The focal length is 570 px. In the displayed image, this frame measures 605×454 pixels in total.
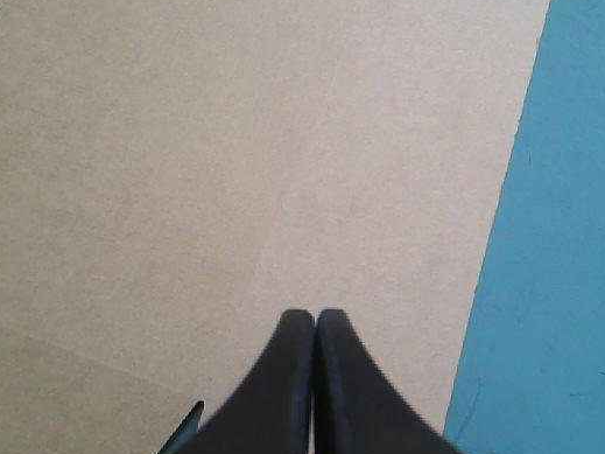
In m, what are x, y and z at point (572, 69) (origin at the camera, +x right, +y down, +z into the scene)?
(0.147, -0.086, 0.311)

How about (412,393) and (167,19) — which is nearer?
(412,393)

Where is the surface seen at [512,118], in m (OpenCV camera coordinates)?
(0.110, -0.057, 0.300)

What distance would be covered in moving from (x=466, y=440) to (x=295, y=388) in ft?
0.627

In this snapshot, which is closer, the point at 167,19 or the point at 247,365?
the point at 247,365

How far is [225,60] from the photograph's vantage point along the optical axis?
30.6 cm

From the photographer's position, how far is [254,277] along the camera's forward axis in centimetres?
27.1

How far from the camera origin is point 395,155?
0.292m

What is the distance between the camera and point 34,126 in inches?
11.44

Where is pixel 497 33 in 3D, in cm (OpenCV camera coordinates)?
(10.8, -10.8, 31.6)

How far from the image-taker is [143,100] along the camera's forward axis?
0.974 ft

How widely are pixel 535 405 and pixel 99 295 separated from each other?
0.656ft

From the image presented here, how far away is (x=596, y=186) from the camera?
0.952 ft

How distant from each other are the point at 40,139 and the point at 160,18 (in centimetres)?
9.1

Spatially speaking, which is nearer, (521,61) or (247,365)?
(247,365)

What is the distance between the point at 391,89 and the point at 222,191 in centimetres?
10.5

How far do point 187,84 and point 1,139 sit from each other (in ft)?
0.311

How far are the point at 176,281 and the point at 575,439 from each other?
0.188m

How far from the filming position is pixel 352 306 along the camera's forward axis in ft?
0.879

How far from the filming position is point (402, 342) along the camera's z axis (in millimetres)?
264

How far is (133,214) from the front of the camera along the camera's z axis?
0.278 meters
